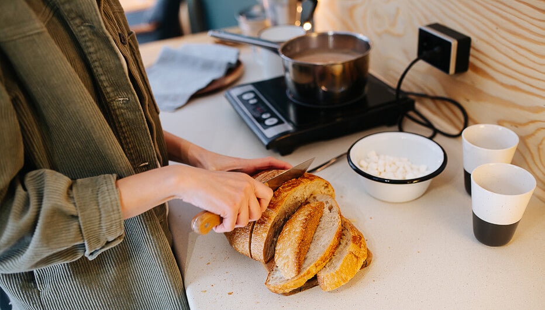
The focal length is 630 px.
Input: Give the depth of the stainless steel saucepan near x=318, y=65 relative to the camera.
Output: Roughly 118.5 centimetres.
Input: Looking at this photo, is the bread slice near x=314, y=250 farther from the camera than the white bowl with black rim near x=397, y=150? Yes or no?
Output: No.
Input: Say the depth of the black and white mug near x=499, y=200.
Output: Roughly 89.3 centimetres.
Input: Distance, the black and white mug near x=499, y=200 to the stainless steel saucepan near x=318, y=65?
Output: Roughly 44.3 centimetres.
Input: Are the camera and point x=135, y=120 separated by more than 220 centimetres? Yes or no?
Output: No.
